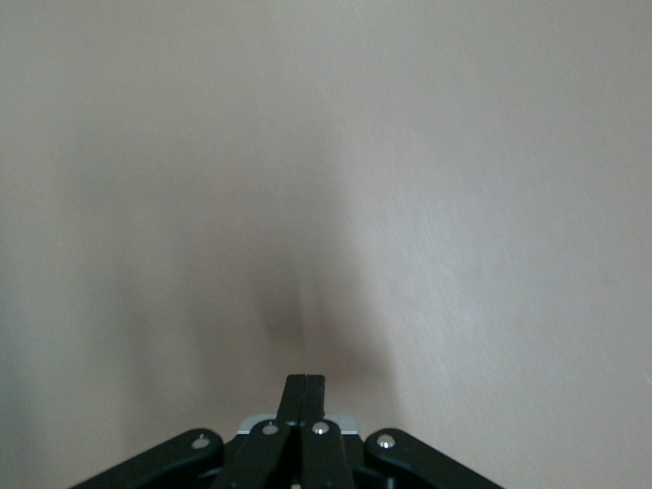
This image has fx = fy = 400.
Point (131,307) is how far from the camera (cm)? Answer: 17.4 centimetres
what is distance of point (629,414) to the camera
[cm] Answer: 16.4 centimetres
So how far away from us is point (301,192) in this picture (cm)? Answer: 17.2 centimetres
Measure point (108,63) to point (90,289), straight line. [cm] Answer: 10.3 centimetres
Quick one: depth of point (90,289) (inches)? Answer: 6.9 inches
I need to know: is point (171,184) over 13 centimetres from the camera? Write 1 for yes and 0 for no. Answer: 1
